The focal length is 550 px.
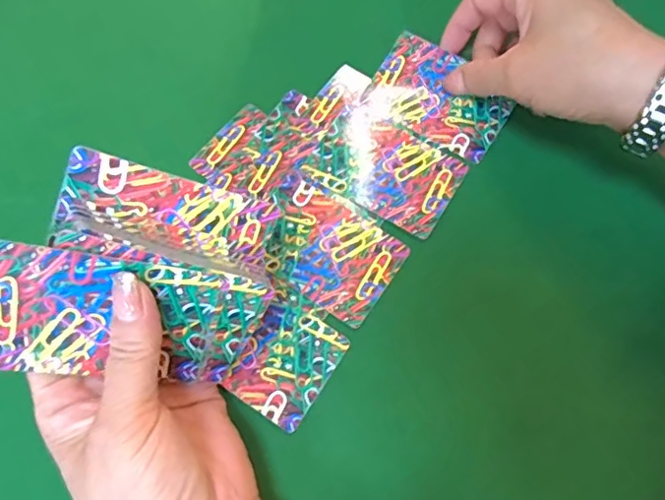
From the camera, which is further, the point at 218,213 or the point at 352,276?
the point at 352,276

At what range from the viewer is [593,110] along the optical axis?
0.269 meters

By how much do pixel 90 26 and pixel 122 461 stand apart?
1.562 ft

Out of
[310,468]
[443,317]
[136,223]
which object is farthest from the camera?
[443,317]

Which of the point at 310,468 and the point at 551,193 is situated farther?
the point at 551,193

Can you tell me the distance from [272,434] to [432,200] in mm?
158

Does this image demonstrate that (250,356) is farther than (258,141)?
No

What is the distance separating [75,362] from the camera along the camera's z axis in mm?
235

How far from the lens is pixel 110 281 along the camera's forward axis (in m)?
0.220

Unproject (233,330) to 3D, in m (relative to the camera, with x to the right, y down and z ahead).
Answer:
(-0.045, 0.037, 0.252)

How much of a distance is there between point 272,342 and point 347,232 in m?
0.076

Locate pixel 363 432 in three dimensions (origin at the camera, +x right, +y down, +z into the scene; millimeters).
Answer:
(16, 93, 282)

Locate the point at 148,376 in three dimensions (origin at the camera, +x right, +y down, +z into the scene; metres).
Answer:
(-0.072, 0.050, 0.217)

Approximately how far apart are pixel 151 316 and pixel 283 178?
137mm

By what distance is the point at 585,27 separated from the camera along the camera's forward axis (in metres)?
0.266

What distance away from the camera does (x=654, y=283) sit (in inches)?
11.97

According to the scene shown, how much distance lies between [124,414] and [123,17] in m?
0.475

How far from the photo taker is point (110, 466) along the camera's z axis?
0.671 feet

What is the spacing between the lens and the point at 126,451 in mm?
204

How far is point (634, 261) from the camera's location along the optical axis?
1.018ft

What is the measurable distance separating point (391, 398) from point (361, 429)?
2.2cm

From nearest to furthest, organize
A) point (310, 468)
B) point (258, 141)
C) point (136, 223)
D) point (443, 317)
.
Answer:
point (136, 223) → point (310, 468) → point (443, 317) → point (258, 141)

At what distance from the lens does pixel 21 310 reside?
0.216 m
